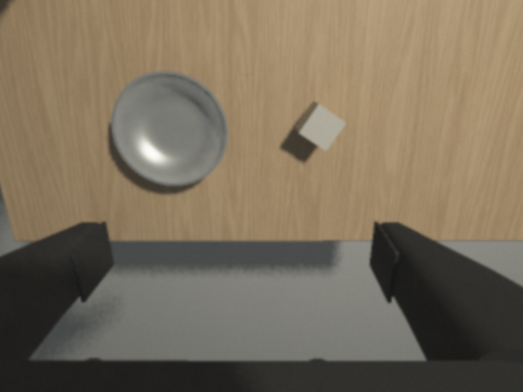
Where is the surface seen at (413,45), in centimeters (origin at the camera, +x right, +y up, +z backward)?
(17.4, 17.2, -35.6)

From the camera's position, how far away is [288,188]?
1.375 ft

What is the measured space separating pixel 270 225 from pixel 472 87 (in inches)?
11.81

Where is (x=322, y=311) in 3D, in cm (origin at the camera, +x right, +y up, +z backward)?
(24.0, -44.2, -127.3)

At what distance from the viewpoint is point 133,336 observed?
130.9 cm

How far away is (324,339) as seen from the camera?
132.5 cm

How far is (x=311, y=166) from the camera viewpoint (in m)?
0.408

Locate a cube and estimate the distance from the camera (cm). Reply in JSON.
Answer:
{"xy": [319, 125], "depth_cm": 35.2}

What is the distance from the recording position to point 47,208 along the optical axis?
42.7cm

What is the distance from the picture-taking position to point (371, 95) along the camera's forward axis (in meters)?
0.376

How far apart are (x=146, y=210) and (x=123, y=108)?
5.38 inches

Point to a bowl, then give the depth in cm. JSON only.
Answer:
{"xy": [168, 128], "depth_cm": 38.6}

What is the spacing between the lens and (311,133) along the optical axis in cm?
35.5

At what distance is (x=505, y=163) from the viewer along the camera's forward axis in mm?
408

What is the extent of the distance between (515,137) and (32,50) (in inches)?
22.90
